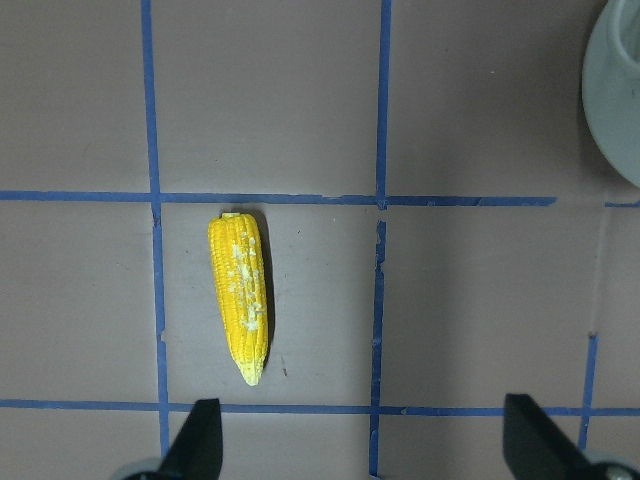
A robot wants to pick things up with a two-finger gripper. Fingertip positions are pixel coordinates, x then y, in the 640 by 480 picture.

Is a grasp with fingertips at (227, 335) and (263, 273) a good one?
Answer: No

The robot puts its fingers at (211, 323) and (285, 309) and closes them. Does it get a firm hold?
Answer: Yes

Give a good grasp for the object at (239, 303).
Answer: [[213, 303], [277, 296]]

